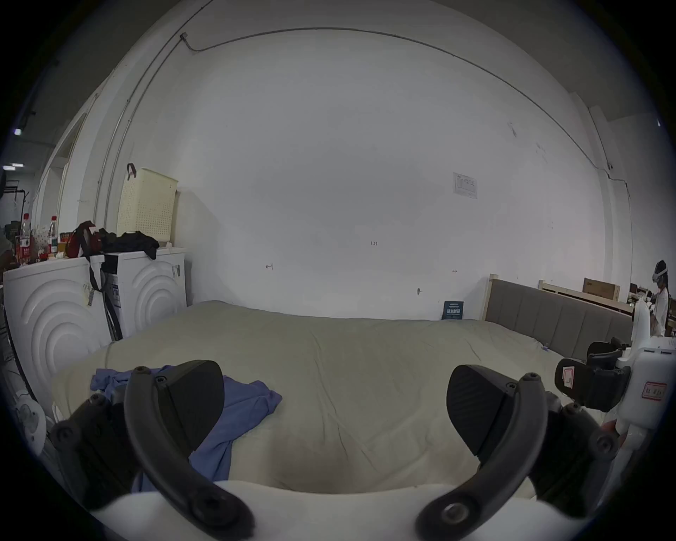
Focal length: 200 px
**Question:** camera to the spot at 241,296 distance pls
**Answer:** About 123 centimeters

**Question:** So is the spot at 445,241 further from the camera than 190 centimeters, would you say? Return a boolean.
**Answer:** False

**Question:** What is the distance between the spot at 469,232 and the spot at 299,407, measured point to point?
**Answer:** About 147 centimeters

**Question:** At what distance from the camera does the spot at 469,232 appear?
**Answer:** About 123 centimeters

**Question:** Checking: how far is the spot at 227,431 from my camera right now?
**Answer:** About 30 centimeters

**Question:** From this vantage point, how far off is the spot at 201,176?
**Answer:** About 113 centimeters

